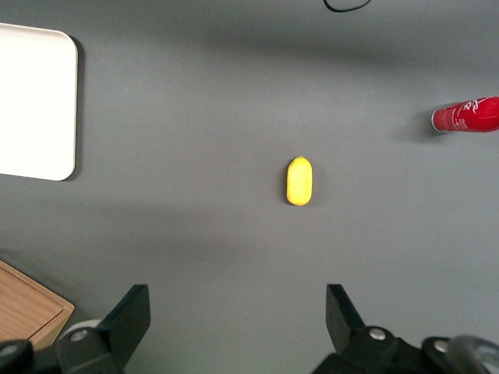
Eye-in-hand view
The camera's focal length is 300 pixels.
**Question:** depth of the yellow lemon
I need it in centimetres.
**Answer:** about 51.8 cm

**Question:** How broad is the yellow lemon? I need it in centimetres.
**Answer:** about 4.7 cm

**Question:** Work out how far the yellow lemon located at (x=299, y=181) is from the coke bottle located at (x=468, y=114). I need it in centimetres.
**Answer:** about 27.3 cm

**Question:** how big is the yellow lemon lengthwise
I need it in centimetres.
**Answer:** about 8.8 cm

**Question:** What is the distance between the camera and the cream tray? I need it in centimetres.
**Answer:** about 54.4 cm

